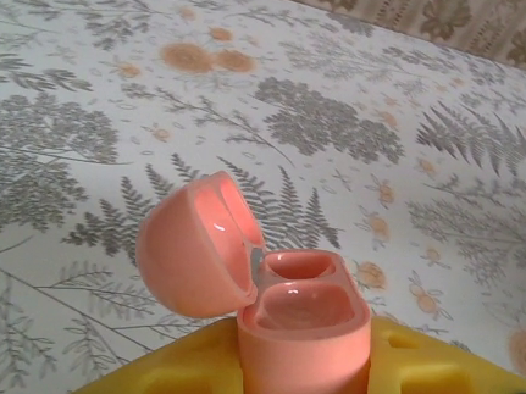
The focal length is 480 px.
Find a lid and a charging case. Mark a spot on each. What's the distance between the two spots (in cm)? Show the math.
Lid: pixel (194, 243), depth ≈ 6.9 cm
Charging case: pixel (302, 359), depth ≈ 6.6 cm
Difference in the image plane ≈ 2.2 cm
Depth difference = 6.9 - 6.6 = 0.3 cm
Distance = √(difference in the image plane² + depth difference²) = √(2.2² + 0.3²) = 2.2 cm
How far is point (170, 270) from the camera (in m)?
0.071
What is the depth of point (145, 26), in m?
0.392
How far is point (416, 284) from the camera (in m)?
0.301
